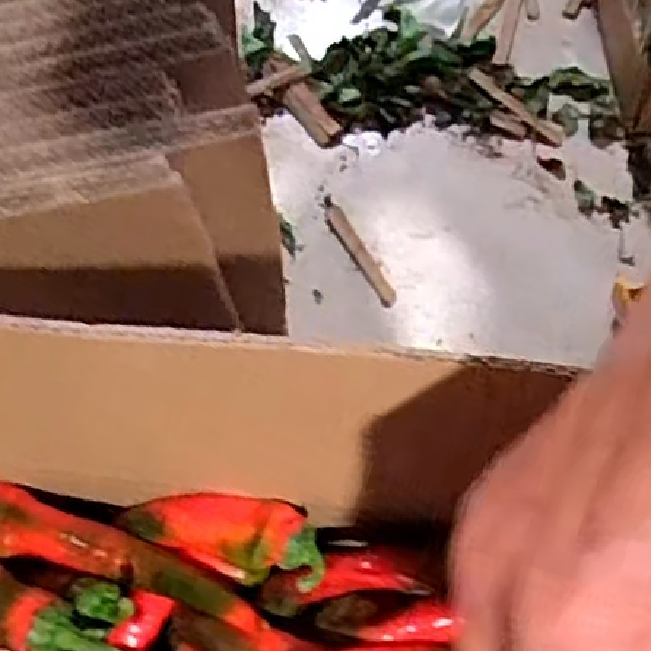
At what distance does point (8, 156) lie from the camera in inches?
13.23

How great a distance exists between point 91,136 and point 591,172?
49.0 centimetres

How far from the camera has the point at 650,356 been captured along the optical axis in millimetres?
193

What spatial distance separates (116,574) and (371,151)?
0.49 m

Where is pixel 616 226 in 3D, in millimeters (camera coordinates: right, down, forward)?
(223, -74, 719)

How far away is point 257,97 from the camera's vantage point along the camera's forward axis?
2.544ft

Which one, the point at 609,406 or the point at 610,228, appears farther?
the point at 610,228

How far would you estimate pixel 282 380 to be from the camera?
0.28 metres

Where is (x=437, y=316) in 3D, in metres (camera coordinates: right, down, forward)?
(0.083, -0.006, 0.696)

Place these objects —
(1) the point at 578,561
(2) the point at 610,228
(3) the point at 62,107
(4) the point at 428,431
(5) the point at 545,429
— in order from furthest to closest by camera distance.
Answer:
(2) the point at 610,228 > (3) the point at 62,107 > (4) the point at 428,431 > (5) the point at 545,429 > (1) the point at 578,561

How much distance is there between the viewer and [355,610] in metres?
0.33

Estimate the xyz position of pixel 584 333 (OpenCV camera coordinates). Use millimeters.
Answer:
(192, 7, 690)

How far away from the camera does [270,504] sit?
335 millimetres

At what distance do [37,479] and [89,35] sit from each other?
17.0 cm

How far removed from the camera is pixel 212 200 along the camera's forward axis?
454mm

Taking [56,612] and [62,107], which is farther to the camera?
[62,107]

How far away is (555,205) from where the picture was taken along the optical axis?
0.73m

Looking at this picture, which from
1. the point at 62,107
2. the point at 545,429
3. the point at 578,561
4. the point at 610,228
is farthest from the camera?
the point at 610,228

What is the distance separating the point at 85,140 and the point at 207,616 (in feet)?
0.58

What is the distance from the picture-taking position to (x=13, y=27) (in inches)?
14.36

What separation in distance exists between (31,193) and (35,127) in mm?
28

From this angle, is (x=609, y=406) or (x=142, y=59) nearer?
(x=609, y=406)

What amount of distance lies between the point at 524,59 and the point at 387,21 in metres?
0.12
